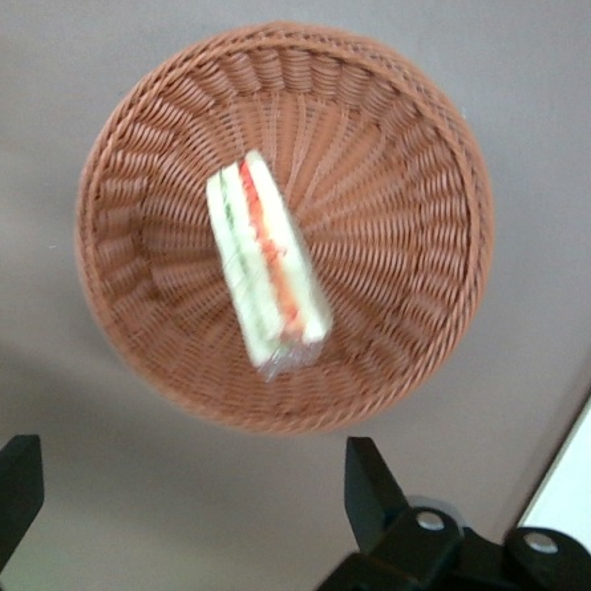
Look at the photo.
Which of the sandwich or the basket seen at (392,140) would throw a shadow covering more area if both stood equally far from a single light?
The basket.
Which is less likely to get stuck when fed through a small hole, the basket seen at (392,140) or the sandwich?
The sandwich.
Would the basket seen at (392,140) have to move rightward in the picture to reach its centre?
No.
